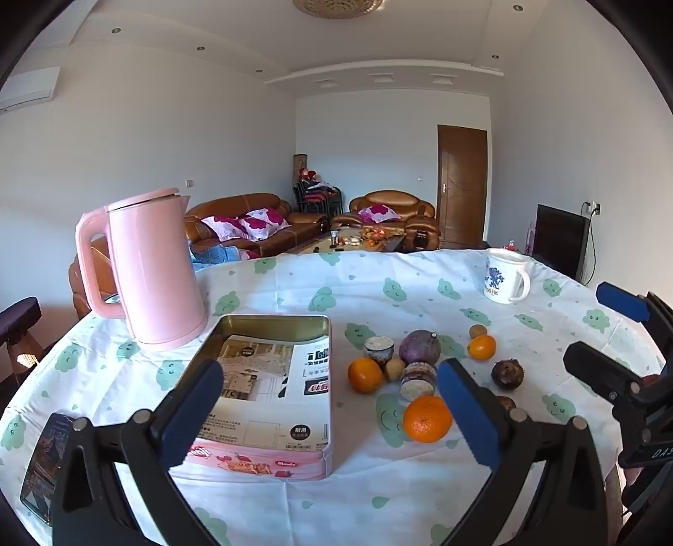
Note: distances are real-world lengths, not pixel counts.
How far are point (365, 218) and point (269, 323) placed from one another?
342.3 cm

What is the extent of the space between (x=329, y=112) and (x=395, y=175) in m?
1.69

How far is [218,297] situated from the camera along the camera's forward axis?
45.0 centimetres

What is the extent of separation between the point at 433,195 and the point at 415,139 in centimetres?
102.0

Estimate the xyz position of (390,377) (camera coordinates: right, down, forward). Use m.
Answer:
(0.067, 0.100, 0.268)

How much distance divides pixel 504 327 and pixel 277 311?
395 mm

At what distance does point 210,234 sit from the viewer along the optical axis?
2.30 meters

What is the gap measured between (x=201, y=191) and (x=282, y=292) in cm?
284.9

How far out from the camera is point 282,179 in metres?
4.12

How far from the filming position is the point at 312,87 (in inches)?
135.45

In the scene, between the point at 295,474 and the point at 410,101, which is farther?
the point at 410,101

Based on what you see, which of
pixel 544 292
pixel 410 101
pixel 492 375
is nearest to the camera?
pixel 492 375

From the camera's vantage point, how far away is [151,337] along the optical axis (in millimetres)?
311

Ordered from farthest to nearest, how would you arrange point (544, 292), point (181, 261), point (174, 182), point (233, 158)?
point (233, 158) → point (174, 182) → point (544, 292) → point (181, 261)

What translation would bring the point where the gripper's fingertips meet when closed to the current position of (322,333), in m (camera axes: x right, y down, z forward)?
(-0.009, 0.026, 0.209)

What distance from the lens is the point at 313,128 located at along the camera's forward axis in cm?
410.1

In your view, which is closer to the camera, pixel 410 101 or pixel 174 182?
pixel 174 182

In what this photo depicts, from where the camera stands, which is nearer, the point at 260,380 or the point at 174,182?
the point at 260,380

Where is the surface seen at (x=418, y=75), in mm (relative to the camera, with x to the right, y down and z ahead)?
(1345, -3209, 2719)

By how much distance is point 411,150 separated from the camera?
3728 millimetres

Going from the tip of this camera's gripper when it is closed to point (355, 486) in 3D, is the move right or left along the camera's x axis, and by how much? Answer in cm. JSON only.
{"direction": "right", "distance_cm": 2.1}

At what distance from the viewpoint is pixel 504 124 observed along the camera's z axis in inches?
100.33

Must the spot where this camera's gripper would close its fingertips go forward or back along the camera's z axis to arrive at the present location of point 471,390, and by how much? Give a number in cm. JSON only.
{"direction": "back", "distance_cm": 5.4}

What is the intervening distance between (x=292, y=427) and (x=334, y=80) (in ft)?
15.16

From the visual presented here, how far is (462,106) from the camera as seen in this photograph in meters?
3.11

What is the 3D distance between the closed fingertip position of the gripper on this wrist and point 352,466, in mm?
127

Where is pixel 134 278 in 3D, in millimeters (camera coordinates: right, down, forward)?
(-268, -13, 281)
